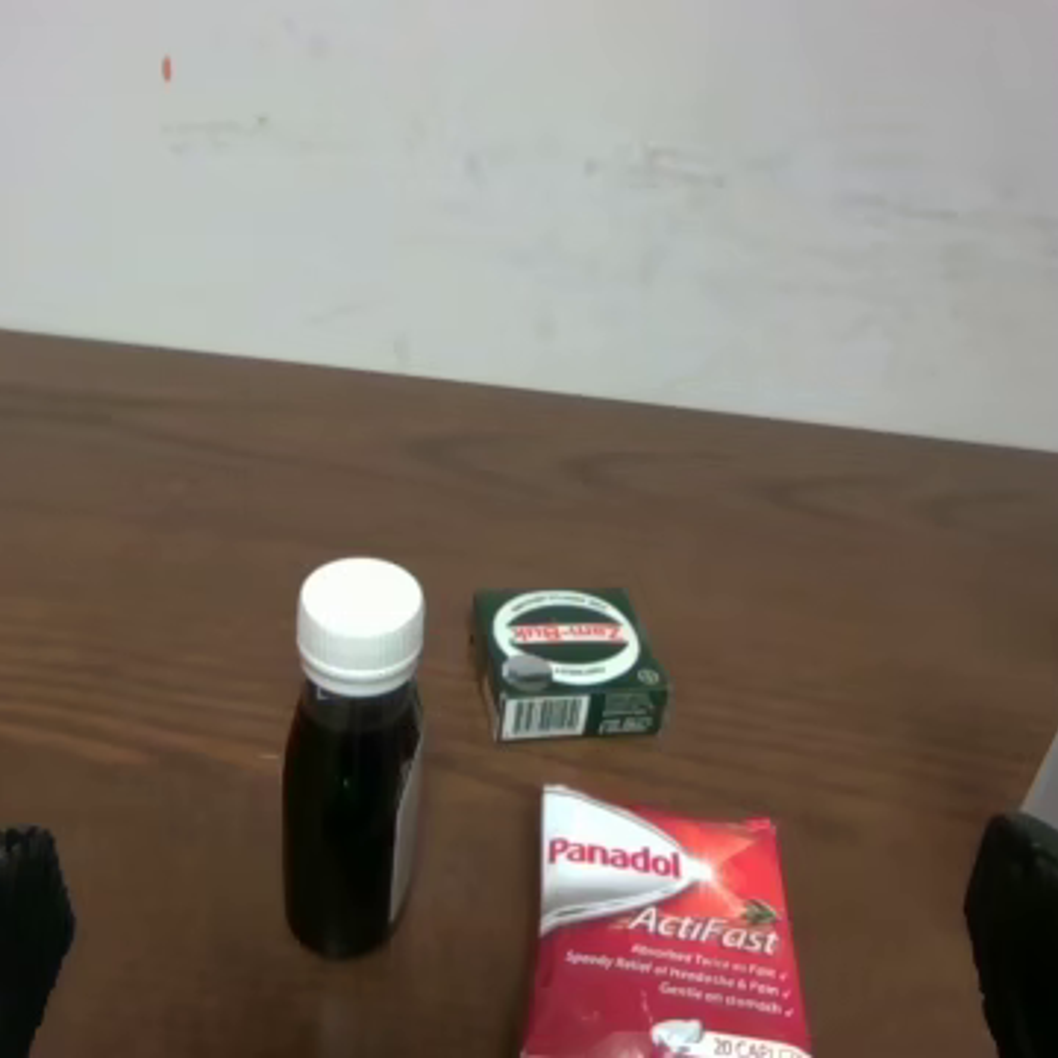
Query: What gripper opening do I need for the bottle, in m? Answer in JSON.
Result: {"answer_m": 0.034}
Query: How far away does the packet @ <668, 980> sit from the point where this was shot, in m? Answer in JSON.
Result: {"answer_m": 0.234}
